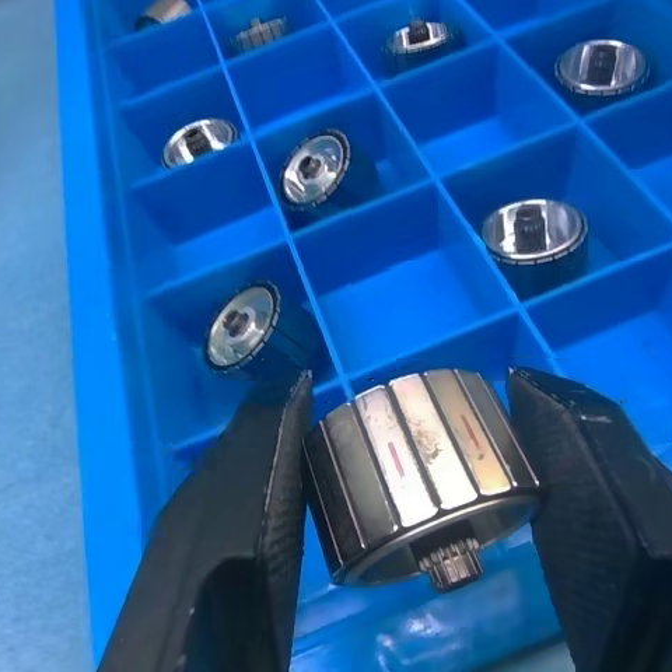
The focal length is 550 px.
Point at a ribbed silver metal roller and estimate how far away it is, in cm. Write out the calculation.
Pixel: (417, 479)
Opposite edges: (315, 520), (523, 451)
Size in the image = sqrt((523 - 315)^2 + (520 - 451)^2) = 219 px
Actual size: about 3.5 cm
Depth = focal length * actual size / size in the image = 550 * 3.5 / 219 = 8.8 cm
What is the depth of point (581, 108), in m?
0.196
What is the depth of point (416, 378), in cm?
9.2
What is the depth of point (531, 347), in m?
0.140
